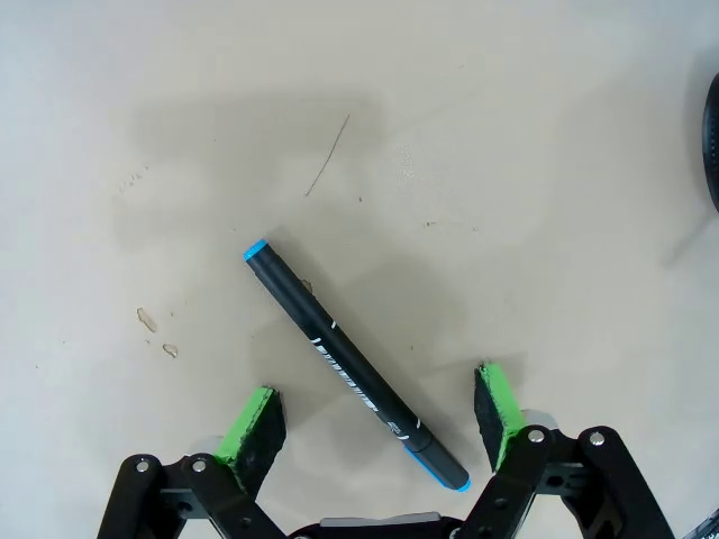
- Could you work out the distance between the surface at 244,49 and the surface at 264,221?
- 5.5 cm
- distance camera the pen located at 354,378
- 13.4 cm
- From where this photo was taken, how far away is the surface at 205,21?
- 10.5 cm
